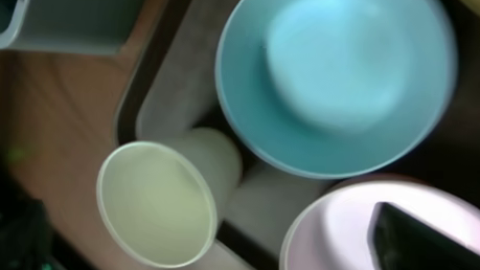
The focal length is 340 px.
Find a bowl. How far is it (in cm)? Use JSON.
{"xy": [336, 55], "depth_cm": 21.7}
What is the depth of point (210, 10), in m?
0.25
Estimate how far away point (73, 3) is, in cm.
21.8
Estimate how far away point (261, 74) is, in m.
0.23
